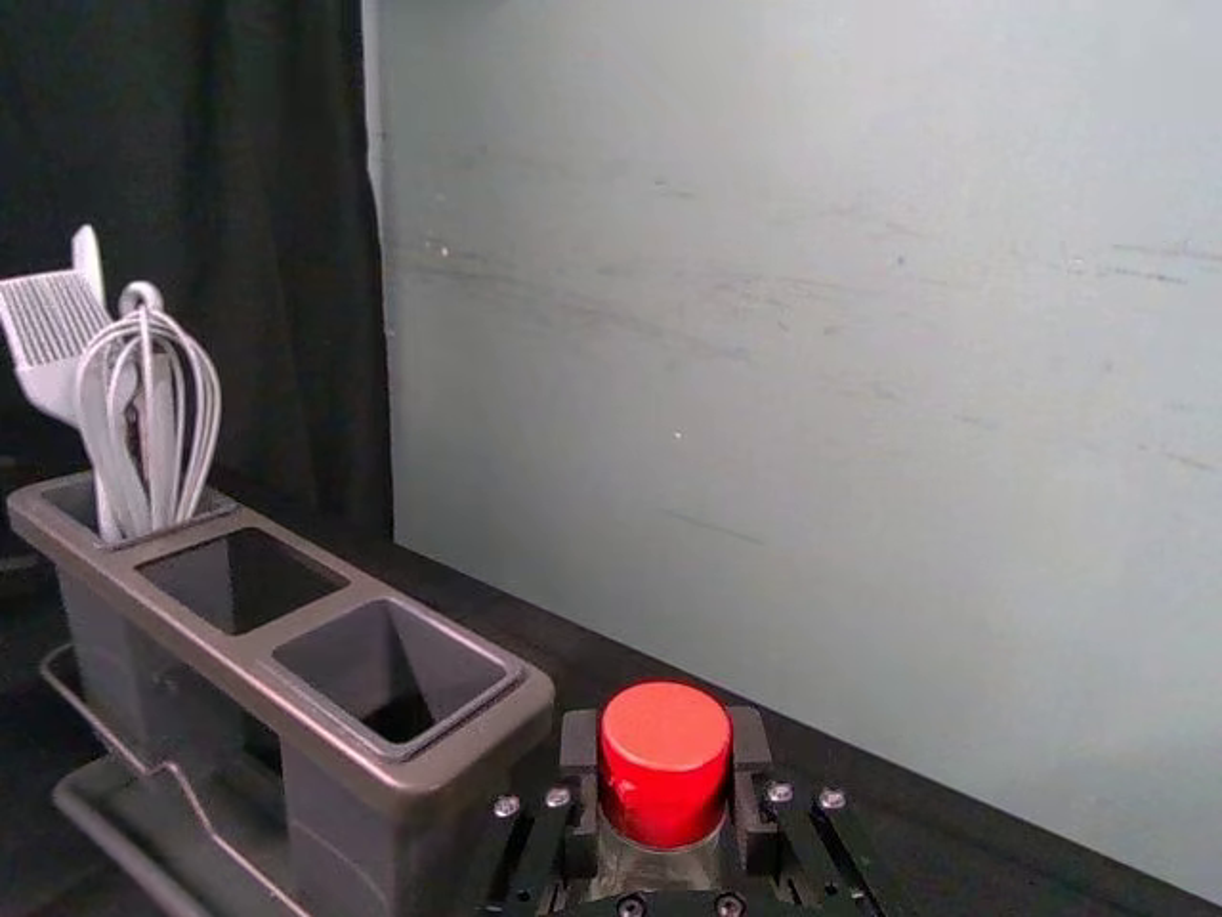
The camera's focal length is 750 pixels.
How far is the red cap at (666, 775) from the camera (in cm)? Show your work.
Actual span ≈ 3.1 cm
Edges: (666, 681), (666, 851)
Span in pixels = 851 - 681 = 170 px
Depth = focal length * actual span / span in pixels = 750 * 3.1 / 170 = 13.7 cm
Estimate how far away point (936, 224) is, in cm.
61.5
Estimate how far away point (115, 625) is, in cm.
28.6
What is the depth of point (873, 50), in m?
0.601
